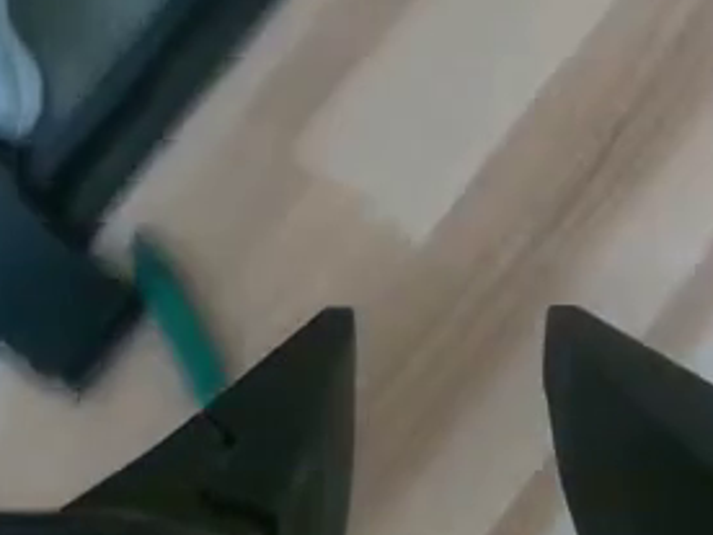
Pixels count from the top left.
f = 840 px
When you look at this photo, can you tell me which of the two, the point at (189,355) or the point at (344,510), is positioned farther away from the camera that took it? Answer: the point at (189,355)
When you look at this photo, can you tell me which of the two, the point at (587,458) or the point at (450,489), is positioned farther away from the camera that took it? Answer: the point at (450,489)
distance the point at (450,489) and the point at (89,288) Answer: 8.0 cm
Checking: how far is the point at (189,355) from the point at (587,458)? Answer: 9.4 cm
